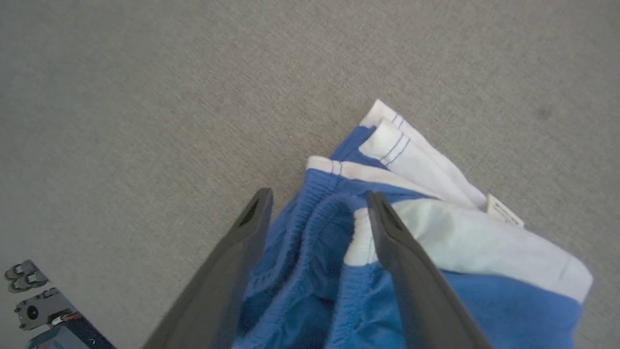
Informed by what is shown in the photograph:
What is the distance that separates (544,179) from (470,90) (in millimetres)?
72

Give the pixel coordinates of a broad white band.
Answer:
[475,246]

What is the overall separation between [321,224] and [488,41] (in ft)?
0.529

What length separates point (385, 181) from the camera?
13.0cm

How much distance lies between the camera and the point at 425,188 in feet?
0.447

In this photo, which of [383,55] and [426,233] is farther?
[383,55]

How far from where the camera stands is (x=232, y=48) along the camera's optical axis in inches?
6.17

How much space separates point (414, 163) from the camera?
0.137m

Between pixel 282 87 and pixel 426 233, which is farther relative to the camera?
pixel 282 87

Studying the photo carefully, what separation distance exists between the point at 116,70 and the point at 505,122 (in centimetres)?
26.1

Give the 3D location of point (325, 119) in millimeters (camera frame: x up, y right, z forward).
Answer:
(34, 9, 151)

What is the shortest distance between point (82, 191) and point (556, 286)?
30.0 centimetres

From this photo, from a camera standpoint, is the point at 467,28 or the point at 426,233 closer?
the point at 426,233

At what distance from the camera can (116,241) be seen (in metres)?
0.160

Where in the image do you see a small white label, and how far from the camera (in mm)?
(503,211), 142 mm

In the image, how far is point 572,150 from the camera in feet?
0.482

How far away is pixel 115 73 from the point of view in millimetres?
161

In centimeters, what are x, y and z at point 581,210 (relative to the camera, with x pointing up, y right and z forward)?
(-2.3, 16.9, 14.3)

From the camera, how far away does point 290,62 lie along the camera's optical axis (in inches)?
6.08
